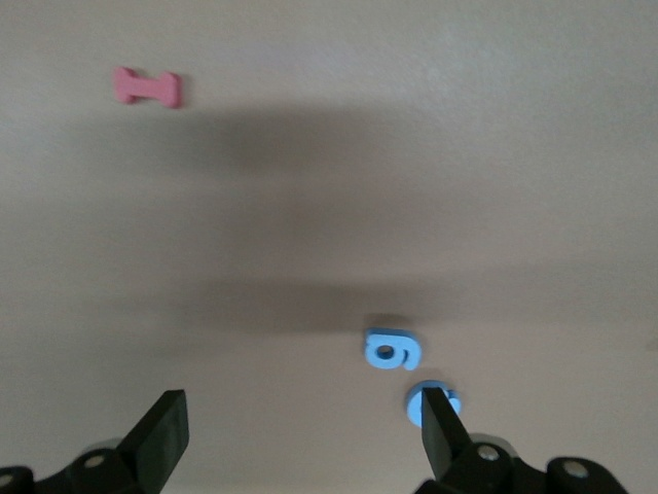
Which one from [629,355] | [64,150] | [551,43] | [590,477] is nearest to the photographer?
[590,477]

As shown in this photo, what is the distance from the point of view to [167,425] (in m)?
0.13

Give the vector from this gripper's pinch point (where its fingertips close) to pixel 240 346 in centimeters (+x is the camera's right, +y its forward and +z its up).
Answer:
(-4.7, 8.9, -0.2)

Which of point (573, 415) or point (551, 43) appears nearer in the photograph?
point (551, 43)

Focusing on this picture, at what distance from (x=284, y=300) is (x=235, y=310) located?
0.03 meters

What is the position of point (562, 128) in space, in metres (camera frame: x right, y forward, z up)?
(0.118, 0.201, 0.061)

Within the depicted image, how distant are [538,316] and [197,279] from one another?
0.20m

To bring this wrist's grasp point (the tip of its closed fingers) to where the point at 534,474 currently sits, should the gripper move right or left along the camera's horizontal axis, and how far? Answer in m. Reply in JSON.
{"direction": "right", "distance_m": 0.063}

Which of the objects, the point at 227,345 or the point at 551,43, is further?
the point at 227,345

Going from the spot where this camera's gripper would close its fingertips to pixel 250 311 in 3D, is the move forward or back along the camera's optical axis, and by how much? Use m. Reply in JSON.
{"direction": "forward", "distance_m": 0.080}

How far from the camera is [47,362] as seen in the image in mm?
264

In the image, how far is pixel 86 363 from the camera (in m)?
0.26

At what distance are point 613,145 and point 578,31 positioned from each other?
59 mm

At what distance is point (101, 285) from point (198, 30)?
0.521 ft

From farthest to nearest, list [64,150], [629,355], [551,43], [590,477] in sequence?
[629,355]
[64,150]
[551,43]
[590,477]

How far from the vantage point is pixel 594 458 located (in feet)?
0.87

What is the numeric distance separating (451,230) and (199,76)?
156 mm

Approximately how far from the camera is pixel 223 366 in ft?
0.85

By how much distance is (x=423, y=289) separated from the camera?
9.21 inches

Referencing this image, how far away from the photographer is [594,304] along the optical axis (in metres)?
0.23

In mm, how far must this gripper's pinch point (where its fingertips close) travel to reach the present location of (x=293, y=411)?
116

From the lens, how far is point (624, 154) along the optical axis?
0.20 meters

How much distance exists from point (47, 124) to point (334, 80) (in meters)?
0.16

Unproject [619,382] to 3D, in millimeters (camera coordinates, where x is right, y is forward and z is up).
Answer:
(181, 248, -84)

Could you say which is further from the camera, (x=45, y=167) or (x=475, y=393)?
(x=475, y=393)

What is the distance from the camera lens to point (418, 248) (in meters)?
0.23

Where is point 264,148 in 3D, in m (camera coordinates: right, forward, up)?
(-0.036, 0.212, 0.053)
